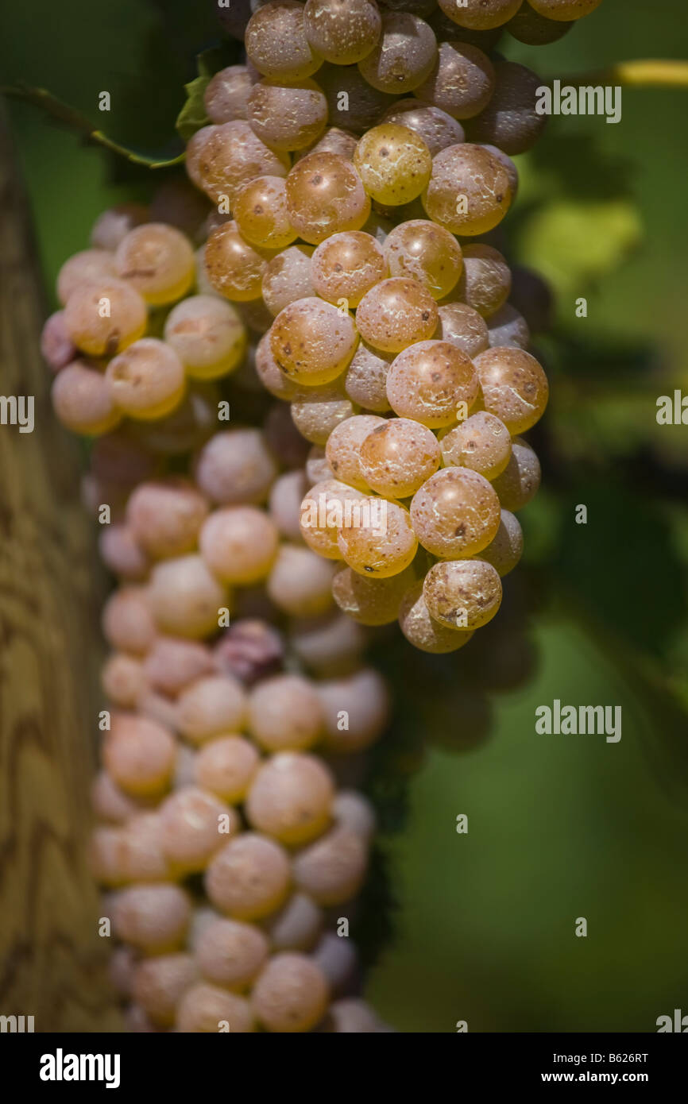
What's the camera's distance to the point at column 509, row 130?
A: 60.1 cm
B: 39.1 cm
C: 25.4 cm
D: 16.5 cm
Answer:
C
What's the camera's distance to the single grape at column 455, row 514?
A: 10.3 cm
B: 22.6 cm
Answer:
B
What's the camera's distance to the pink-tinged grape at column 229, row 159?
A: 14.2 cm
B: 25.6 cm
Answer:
B
